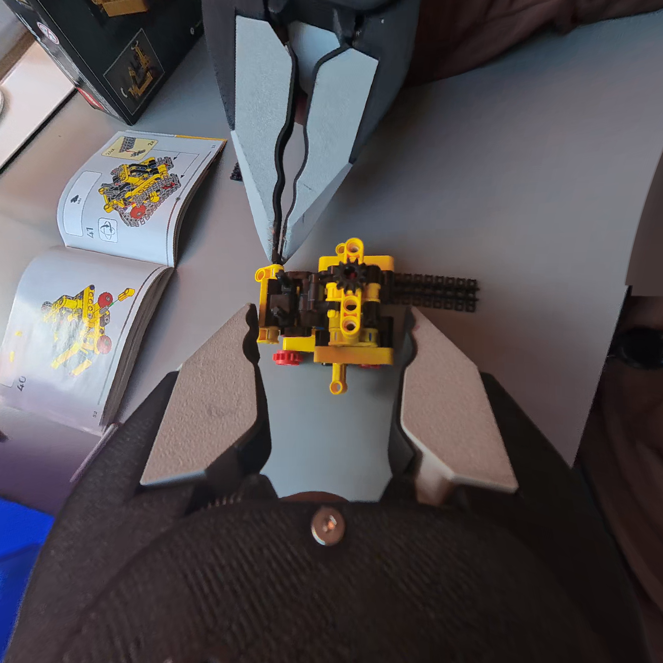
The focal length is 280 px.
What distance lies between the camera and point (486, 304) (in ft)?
0.56

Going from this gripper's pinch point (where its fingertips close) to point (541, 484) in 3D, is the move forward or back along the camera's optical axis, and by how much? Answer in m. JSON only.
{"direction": "back", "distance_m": 0.092}

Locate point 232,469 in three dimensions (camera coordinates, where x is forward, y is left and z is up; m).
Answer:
(0.066, 0.024, -0.033)

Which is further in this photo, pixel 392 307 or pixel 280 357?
pixel 392 307

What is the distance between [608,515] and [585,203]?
251 millimetres

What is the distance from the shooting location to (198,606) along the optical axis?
41 millimetres

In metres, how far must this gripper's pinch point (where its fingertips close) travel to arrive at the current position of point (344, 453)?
0.09

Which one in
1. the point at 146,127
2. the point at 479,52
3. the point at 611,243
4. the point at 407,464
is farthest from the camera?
the point at 146,127

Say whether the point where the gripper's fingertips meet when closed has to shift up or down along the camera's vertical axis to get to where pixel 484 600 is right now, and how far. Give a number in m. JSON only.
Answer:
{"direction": "down", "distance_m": 0.055}

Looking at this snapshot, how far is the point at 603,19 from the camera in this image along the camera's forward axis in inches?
8.34

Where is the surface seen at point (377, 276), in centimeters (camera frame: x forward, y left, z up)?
(12.4, -2.1, 2.5)

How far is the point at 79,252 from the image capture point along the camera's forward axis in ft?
0.69

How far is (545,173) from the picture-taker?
0.19 meters

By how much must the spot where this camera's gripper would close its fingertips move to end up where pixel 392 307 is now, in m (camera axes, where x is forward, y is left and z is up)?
(0.024, -0.039, 0.000)

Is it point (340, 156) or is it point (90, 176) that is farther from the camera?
point (90, 176)

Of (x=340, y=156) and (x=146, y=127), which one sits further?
(x=146, y=127)

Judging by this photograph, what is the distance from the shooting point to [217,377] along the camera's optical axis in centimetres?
8.7

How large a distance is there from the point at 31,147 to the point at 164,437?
363mm

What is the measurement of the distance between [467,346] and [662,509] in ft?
0.61

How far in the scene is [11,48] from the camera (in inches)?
7.86

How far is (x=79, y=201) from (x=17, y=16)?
117 mm

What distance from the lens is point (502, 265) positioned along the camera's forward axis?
17.5 cm

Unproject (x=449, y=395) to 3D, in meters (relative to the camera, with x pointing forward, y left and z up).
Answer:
(0.081, -0.034, -0.019)

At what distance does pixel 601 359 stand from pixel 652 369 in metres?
0.10

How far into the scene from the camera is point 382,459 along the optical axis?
155 mm

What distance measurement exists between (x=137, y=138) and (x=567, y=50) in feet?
1.15

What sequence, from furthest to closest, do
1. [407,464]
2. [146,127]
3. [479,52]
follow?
[146,127], [479,52], [407,464]
